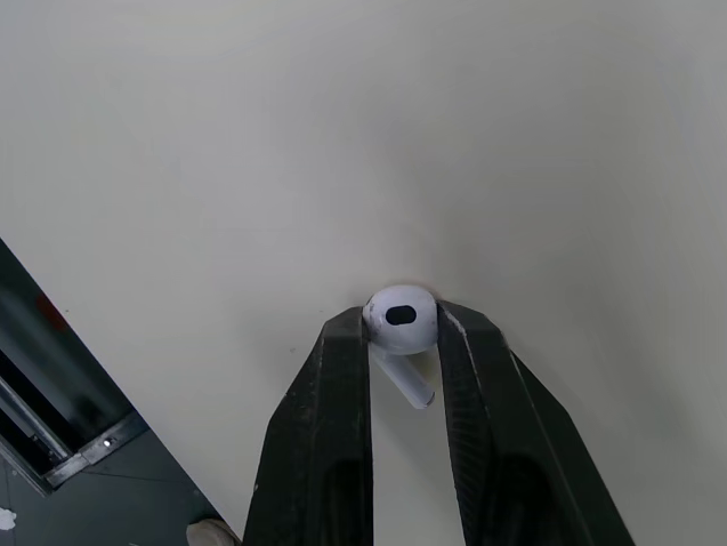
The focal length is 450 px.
camera range to the point at (177,399)	11.8 cm
dist the point at (469,522) to the point at (460,312)	3.7 cm
est. distance the point at (177,399) to the point at (442,200)	8.5 cm
the point at (277,117) distance from lens	9.3 cm
depth of the point at (460,312)	8.8 cm
the point at (442,200) camera depth	9.4 cm
more distant of the point at (445,214) / the point at (469,522)	The point at (445,214)
distance from camera to the point at (433,123)	8.9 cm
